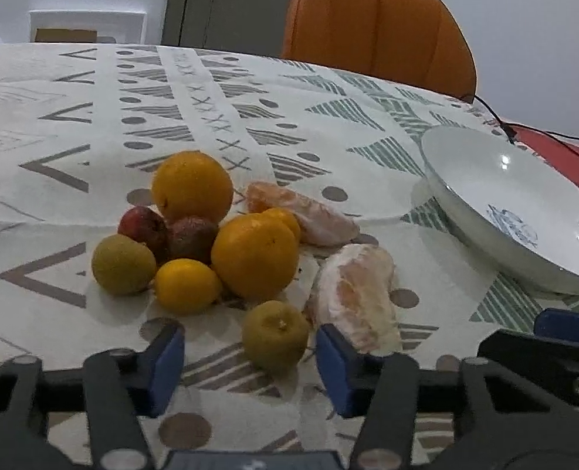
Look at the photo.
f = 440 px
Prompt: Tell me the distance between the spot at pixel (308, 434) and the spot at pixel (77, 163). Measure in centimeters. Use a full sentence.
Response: In the real scene, the spot at pixel (308, 434) and the spot at pixel (77, 163) are separated by 19.6 cm, point to point.

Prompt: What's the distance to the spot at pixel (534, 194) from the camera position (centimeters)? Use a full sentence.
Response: Looking through the camera, the spot at pixel (534, 194) is about 36.1 cm away.

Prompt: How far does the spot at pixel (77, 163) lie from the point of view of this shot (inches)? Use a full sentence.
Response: The spot at pixel (77, 163) is at a depth of 9.2 in.

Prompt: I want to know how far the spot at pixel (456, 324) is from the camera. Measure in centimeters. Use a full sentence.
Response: The depth of the spot at pixel (456, 324) is 21.7 cm.

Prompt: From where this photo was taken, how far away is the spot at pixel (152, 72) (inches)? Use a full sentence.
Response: The estimated depth of the spot at pixel (152, 72) from the camera is 15.5 in.

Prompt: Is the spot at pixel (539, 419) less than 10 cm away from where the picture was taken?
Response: yes

